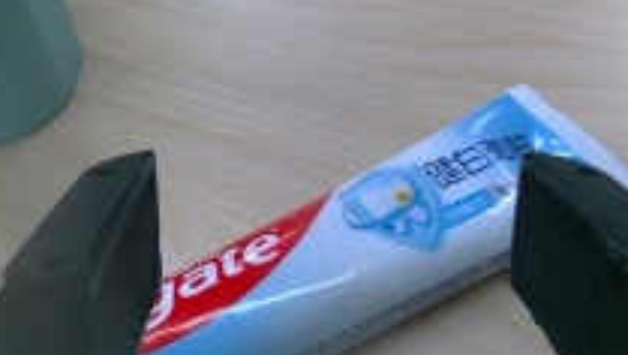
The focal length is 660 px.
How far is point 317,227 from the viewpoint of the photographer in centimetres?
18.2

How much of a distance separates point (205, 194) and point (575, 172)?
0.15 meters

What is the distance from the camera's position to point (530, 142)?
0.694 feet

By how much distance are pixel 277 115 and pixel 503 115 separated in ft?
0.27

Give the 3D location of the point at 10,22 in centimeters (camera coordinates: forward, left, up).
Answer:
(21.6, 10.4, 5.3)

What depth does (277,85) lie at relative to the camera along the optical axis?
0.839ft

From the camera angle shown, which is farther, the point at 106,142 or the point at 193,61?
the point at 193,61

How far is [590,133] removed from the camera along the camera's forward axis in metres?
0.23

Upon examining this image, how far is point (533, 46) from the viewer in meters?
0.26

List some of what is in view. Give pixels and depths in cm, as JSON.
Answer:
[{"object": "tube", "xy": [323, 278], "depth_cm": 17.2}]

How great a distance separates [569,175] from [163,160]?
17.0 centimetres

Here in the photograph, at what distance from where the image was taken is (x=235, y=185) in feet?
0.75

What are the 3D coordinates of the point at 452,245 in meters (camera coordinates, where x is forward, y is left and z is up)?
(0.182, -0.038, -0.018)

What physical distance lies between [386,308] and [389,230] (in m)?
0.02

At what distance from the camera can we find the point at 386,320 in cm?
17.9

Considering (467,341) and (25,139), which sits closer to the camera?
(467,341)

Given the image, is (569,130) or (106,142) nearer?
(569,130)

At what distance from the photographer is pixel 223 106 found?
0.826ft
